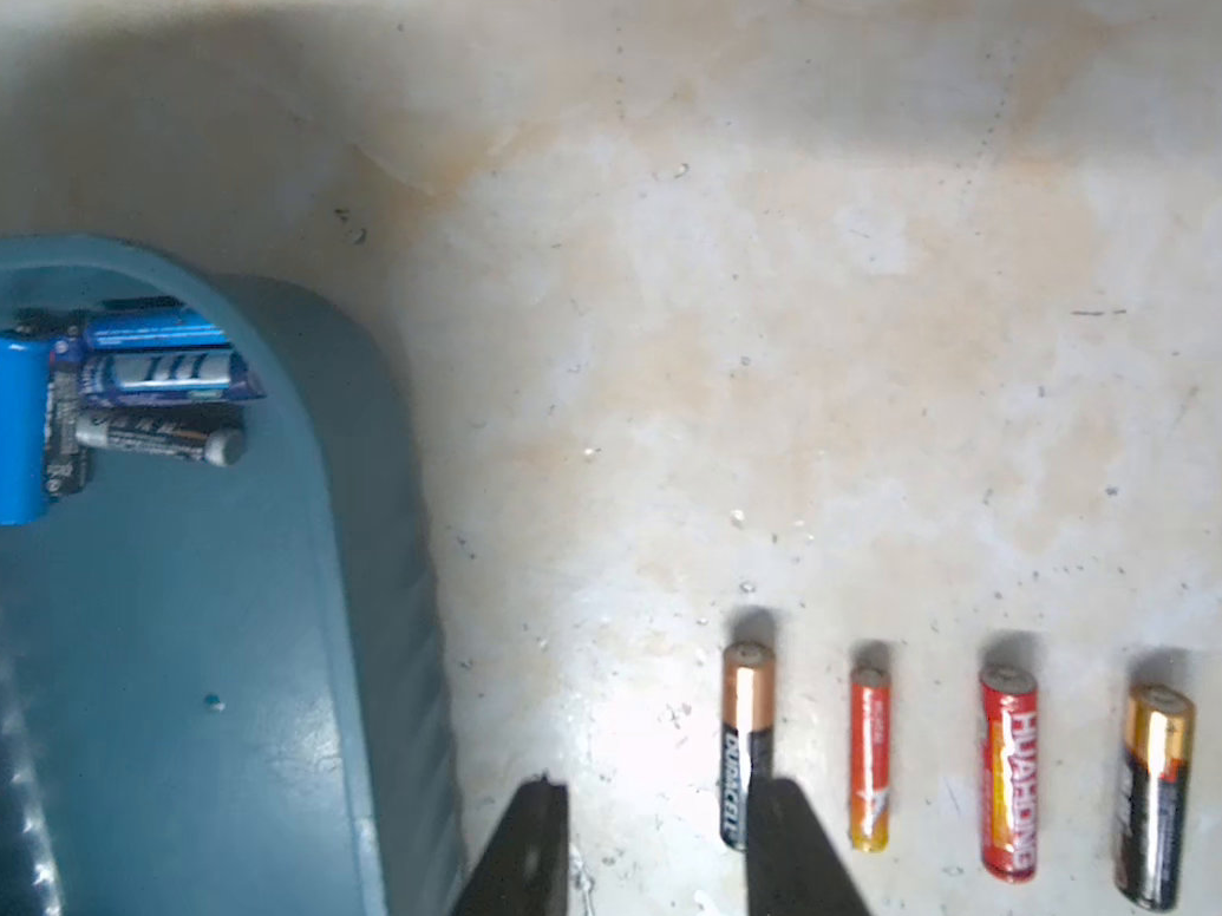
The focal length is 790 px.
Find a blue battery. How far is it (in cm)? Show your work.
Location: (19, 352)
Edge pixels: (15, 525), (20, 332)
Size in the image = √((20 − 15)² + (525 − 332)²) = 193 px
Actual size ≈ 4.9 cm
Distance = focal length × actual size / size in the image = 790 × 4.9 / 193 = 20.1 cm
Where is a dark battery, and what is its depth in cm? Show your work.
Location: (1160, 721)
Edge pixels: (1142, 908), (1163, 686)
Size in the image = √((1163 − 1142)² + (908 − 686)²) = 223 px
Actual size ≈ 5.2 cm
Distance = focal length × actual size / size in the image = 790 × 5.2 / 223 = 18.4 cm
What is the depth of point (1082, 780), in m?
0.205
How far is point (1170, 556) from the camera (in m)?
0.195
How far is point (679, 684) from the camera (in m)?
0.214
